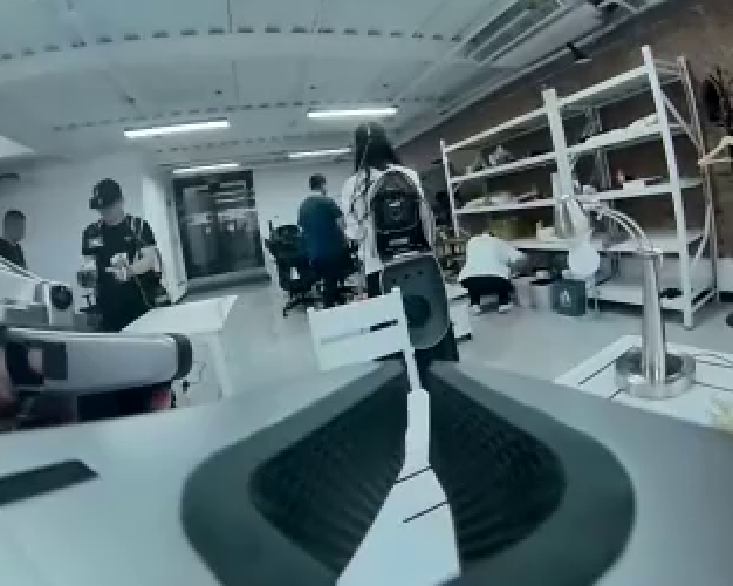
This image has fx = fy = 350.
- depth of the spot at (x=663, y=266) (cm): 242
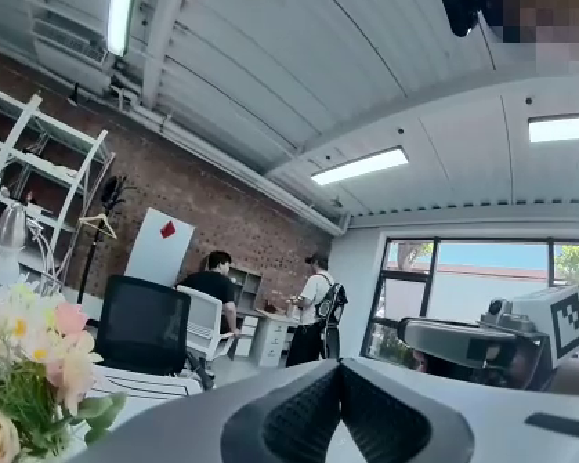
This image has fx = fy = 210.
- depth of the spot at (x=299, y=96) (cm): 188
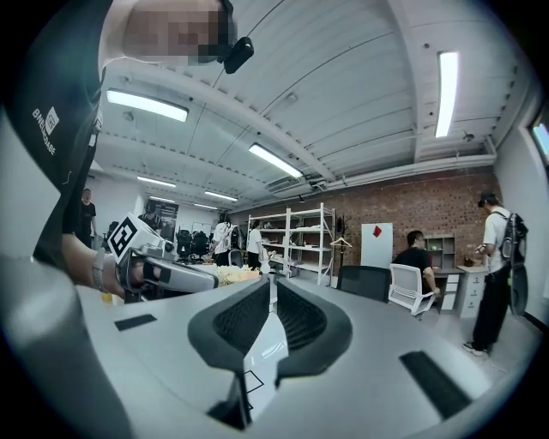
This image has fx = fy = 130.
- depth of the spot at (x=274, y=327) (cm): 49
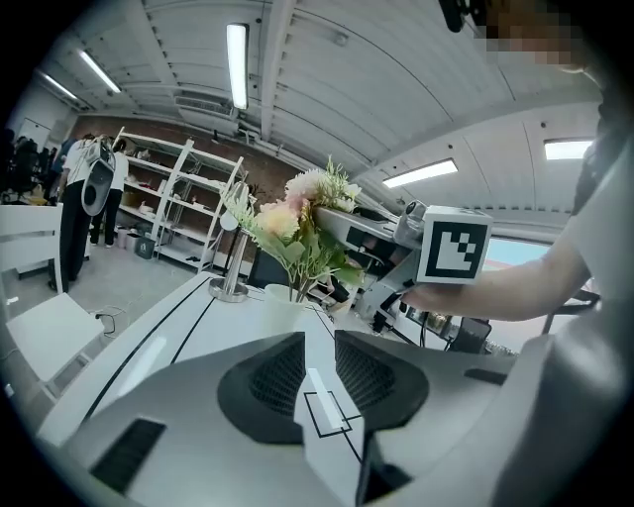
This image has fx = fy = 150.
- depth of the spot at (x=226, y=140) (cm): 228
